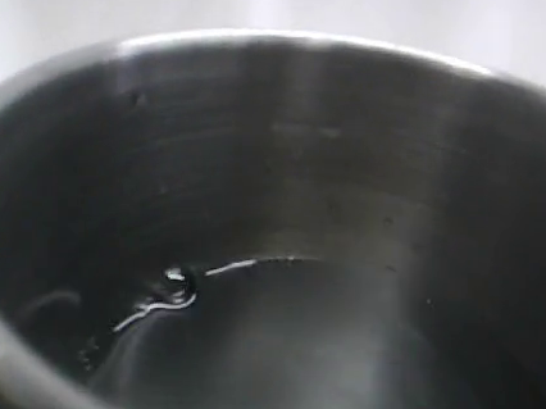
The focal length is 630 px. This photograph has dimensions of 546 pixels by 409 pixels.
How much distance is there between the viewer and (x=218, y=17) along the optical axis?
352 millimetres

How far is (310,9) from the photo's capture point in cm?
36.6

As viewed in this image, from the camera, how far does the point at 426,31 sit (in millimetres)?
397

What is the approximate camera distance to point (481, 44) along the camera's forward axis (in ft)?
1.365

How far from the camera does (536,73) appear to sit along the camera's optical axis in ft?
1.459

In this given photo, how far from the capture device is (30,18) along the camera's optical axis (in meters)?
0.323

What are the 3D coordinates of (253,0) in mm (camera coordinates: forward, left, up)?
(353, 11, 113)

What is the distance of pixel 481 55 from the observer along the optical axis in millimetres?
421

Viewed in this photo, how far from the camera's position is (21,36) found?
32.6cm

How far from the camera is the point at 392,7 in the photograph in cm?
38.1
